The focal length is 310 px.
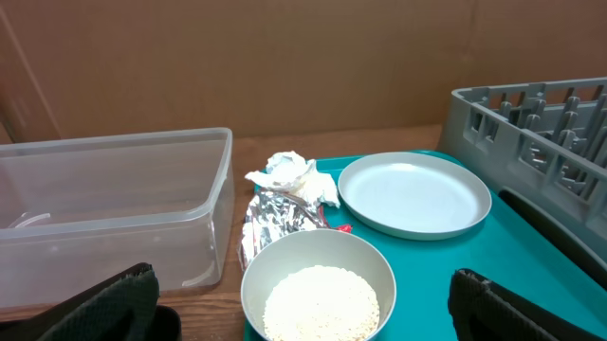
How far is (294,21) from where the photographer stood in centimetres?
52.8

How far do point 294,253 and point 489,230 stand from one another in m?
0.228

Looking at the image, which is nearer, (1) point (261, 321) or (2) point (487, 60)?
(1) point (261, 321)

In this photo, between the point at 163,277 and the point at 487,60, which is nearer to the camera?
the point at 163,277

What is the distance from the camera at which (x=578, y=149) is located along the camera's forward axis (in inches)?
20.49

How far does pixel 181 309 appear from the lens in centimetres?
28.3

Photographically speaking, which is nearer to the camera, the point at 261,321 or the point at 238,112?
the point at 261,321

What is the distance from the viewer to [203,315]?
27.6 cm

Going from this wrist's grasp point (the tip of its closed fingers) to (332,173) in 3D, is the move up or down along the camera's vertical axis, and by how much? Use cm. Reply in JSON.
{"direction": "up", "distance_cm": 3.0}

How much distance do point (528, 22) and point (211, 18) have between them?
1.840 feet

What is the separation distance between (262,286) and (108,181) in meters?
0.281

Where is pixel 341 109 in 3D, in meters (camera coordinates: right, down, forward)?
(0.072, -0.123, 0.609)

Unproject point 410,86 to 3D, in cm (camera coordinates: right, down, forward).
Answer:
(20.3, -16.4, 59.3)

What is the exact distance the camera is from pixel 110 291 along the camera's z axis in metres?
0.073

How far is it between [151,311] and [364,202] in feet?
1.103

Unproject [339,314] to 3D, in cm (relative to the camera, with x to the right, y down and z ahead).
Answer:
(2.8, 11.8, 25.5)

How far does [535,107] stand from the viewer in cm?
50.4

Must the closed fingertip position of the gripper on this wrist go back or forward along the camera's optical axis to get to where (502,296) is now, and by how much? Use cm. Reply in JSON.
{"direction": "back", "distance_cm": 2.2}

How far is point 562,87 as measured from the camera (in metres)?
0.492

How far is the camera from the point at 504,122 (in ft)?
1.212

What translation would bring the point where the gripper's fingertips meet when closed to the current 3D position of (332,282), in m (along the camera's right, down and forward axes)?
(0.026, 0.069, 0.188)

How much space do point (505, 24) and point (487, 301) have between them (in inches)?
25.11

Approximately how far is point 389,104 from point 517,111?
8.44 inches

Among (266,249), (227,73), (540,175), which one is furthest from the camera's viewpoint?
(227,73)

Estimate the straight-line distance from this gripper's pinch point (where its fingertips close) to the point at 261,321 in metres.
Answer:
0.180

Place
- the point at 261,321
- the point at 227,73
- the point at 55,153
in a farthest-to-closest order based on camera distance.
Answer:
the point at 227,73
the point at 55,153
the point at 261,321

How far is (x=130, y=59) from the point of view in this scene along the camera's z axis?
552mm
